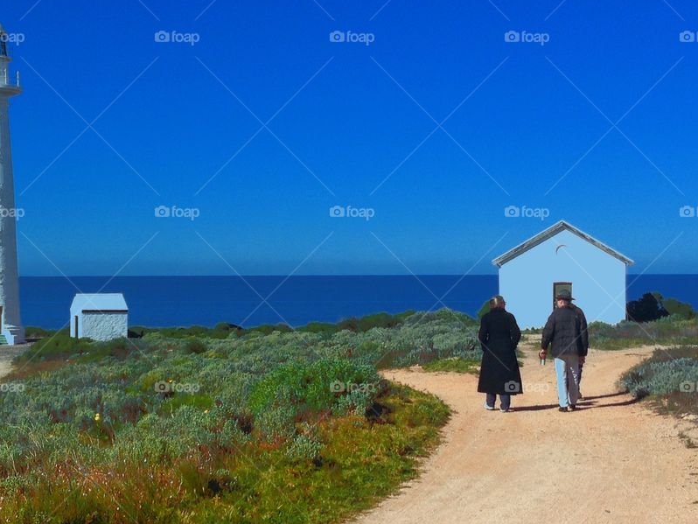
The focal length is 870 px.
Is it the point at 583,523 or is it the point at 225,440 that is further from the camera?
the point at 225,440

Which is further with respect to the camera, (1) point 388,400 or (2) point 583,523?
(1) point 388,400

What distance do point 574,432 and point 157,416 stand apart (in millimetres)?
5713

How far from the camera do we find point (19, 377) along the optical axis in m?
25.4

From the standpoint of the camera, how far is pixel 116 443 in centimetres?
1030

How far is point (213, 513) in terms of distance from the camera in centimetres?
773

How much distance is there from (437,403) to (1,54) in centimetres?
2991

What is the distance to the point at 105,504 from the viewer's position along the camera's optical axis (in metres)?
7.57

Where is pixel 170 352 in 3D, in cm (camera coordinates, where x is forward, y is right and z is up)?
(2648, -550, -277)

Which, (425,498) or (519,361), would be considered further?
(519,361)

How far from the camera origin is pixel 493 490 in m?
8.96

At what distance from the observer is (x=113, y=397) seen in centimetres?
1442

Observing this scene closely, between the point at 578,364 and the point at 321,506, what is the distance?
249 inches

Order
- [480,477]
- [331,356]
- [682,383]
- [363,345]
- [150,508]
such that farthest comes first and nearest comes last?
[363,345] → [331,356] → [682,383] → [480,477] → [150,508]

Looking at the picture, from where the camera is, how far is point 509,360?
13.2 meters

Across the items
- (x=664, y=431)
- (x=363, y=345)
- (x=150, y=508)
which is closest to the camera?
(x=150, y=508)

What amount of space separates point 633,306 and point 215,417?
3012 centimetres

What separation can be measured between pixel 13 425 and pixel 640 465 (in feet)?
28.6

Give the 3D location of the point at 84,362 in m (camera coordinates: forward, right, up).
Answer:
(27.20, -8.36, -3.18)

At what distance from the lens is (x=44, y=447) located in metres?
10.3

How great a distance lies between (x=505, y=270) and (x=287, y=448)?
1038 inches

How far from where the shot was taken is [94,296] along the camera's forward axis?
40.9 metres

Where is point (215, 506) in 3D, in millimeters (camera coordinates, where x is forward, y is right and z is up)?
(7885, -1220, -2241)
